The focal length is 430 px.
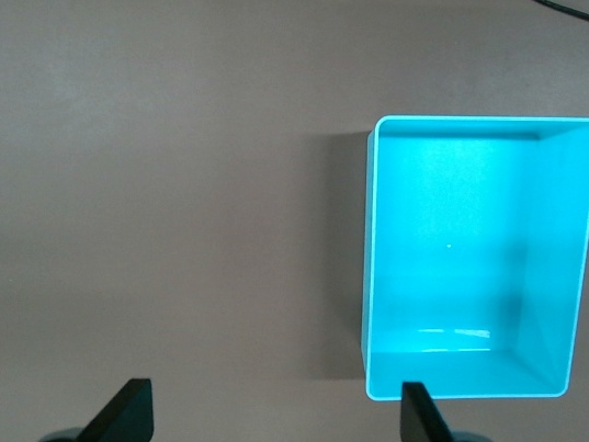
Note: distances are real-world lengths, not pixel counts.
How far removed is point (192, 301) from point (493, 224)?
40.9 cm

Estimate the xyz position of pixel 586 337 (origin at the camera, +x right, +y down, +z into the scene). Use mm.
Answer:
(408, 163, 569)

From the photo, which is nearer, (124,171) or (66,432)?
(124,171)

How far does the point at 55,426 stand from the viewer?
0.59 metres

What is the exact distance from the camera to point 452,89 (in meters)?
0.52

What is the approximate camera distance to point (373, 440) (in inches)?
23.47

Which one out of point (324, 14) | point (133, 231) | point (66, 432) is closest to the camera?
point (324, 14)

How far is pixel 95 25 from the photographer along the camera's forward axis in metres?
0.51

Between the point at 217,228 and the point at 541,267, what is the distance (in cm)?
41.8

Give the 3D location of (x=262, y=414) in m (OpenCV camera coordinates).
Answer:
(-0.045, 0.273, 0.590)

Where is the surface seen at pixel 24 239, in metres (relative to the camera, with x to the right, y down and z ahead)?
(-0.346, 0.024, 0.552)

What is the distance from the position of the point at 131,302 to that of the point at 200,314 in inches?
3.63

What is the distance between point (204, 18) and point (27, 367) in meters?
0.52

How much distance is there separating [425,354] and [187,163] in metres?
0.40

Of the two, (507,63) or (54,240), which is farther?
(54,240)

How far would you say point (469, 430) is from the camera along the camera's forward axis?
59.3 cm

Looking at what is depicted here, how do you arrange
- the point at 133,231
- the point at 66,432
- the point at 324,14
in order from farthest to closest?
the point at 66,432 > the point at 133,231 > the point at 324,14

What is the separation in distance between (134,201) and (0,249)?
18.7 centimetres

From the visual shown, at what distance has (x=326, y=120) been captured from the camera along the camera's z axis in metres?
0.53

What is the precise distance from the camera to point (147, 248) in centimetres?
55.3

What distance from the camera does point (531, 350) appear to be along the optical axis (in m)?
0.55

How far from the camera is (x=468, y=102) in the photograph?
20.57 inches

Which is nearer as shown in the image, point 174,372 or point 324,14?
point 324,14
